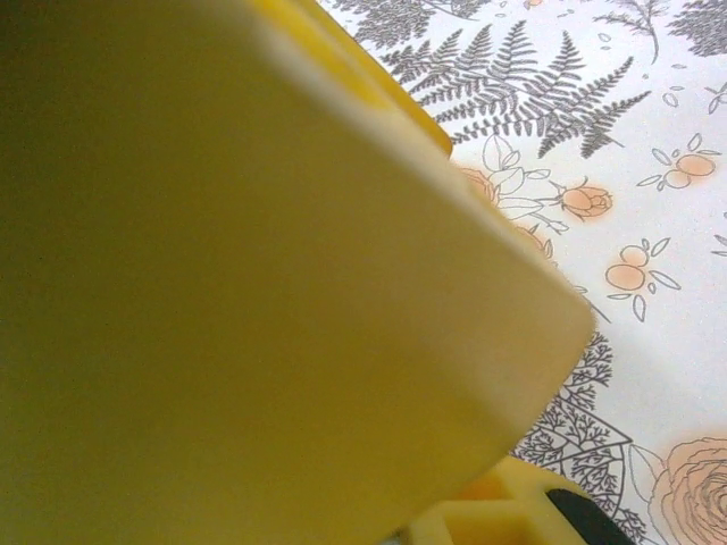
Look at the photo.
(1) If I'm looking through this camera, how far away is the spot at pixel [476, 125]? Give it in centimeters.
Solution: roughly 23.0 cm
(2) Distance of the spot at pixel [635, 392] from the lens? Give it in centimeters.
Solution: roughly 14.3 cm
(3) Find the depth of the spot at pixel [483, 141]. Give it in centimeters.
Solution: roughly 22.3 cm
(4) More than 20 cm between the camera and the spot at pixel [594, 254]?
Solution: no
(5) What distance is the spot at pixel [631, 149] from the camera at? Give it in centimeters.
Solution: roughly 19.3 cm
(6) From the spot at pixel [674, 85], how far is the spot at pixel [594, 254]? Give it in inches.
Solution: roughly 4.0 in
